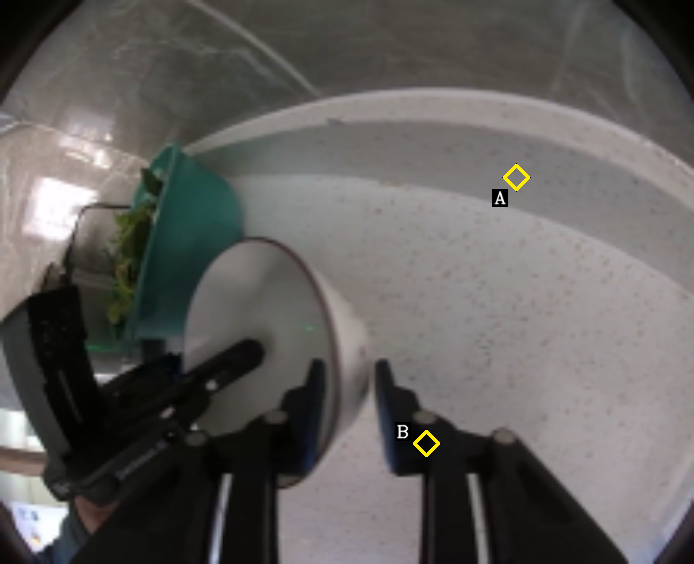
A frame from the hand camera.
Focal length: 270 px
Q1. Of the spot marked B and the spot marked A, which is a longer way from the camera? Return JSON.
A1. {"result": "spot marked A"}

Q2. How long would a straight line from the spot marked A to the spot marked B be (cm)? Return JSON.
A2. {"result_cm": 11.1}

